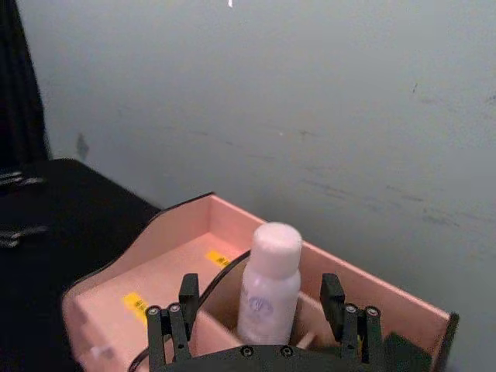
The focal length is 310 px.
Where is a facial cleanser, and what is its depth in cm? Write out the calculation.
Pixel: (270, 289)
Endpoints: (242, 280), (299, 287)
Apparent size = sqrt((299 - 242)^2 + (287 - 280)^2) = 57 px
Physical size: about 4.3 cm
Depth = focal length * physical size / apparent size = 310 * 4.3 / 57 = 23.4 cm
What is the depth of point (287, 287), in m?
0.215
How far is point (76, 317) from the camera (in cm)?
29.4
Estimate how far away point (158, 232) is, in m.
0.340
